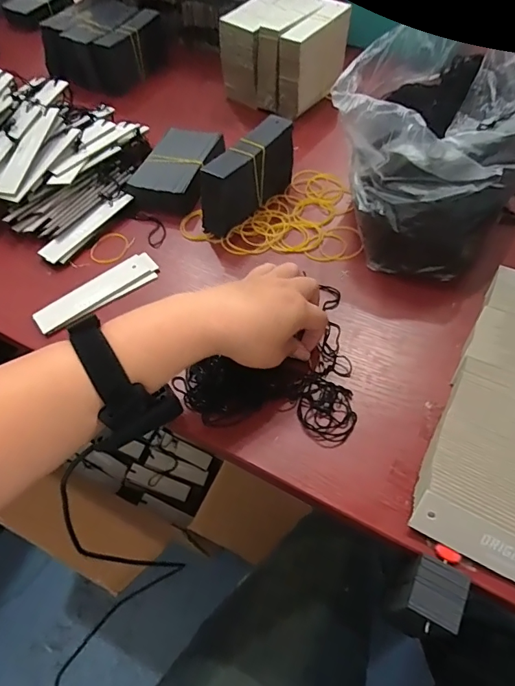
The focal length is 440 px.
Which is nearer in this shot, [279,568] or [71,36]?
[279,568]

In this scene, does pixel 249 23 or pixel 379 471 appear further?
pixel 249 23

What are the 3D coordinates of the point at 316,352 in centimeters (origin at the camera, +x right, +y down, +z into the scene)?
(5.5, 0.9, 41.3)

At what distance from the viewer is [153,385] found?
314 mm

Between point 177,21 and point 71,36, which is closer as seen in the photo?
point 71,36

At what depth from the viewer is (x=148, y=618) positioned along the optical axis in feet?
2.995

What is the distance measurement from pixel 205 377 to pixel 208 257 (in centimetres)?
16.5

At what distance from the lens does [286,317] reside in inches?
13.75

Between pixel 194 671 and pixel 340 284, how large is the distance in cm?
42.6

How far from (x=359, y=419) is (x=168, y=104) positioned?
1.908ft

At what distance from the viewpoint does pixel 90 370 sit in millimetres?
291

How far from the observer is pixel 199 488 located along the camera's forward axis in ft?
2.946

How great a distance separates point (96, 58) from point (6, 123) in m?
0.219

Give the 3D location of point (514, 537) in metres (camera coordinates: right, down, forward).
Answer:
(0.170, 0.129, 0.297)

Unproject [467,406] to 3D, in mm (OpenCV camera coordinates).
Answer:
(161, 49, 342)

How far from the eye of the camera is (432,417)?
37.1 cm

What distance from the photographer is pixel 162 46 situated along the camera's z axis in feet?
2.500

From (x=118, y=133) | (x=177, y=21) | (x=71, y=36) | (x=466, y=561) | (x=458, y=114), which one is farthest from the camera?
(x=177, y=21)

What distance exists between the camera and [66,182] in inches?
20.87

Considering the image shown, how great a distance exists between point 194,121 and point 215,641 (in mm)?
678

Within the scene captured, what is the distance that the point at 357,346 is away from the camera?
1.373 ft

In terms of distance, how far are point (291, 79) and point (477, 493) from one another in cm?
55.6

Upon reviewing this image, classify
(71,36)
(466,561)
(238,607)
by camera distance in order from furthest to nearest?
(71,36), (238,607), (466,561)
